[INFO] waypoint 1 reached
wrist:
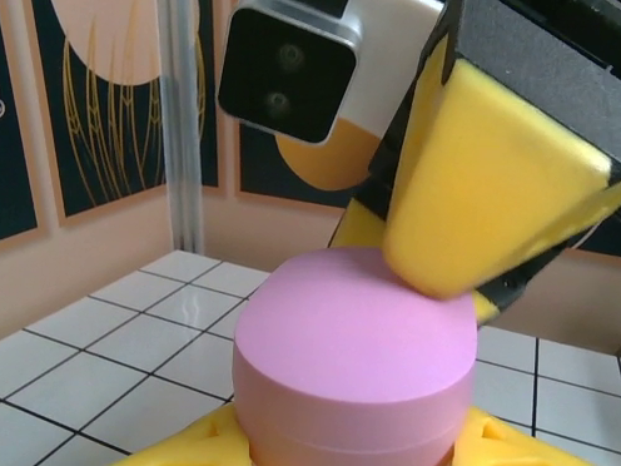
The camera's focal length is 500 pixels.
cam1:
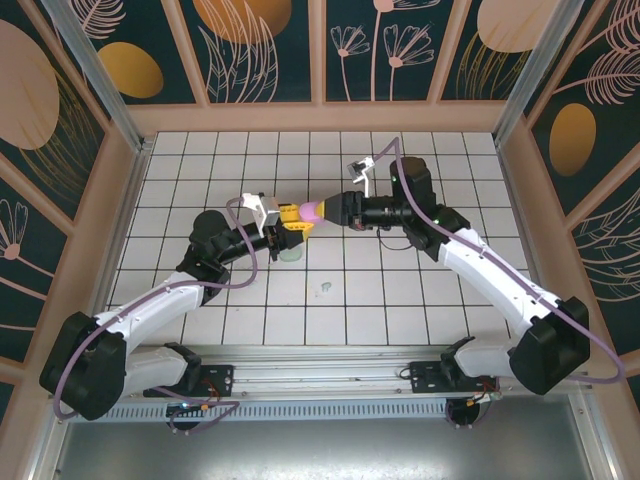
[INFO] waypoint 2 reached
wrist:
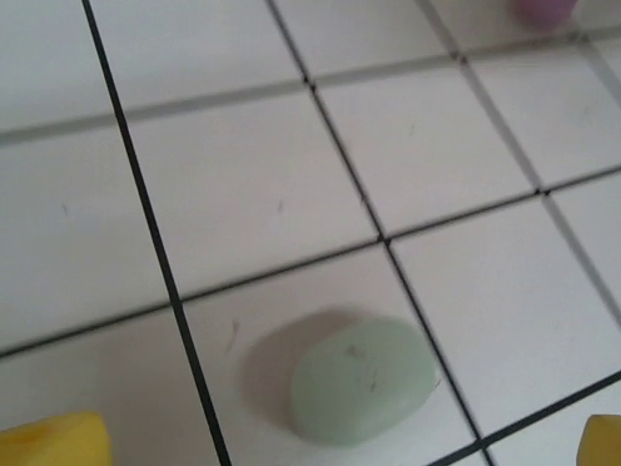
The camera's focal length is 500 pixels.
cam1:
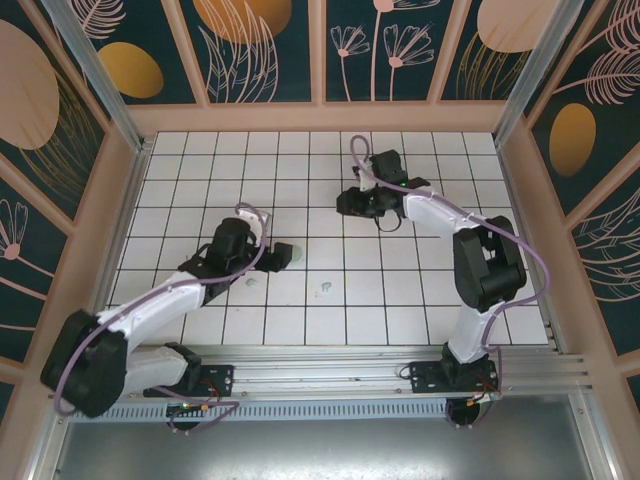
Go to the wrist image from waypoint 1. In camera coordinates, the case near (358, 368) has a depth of 7 cm.
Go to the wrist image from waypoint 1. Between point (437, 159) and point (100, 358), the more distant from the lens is point (100, 358).
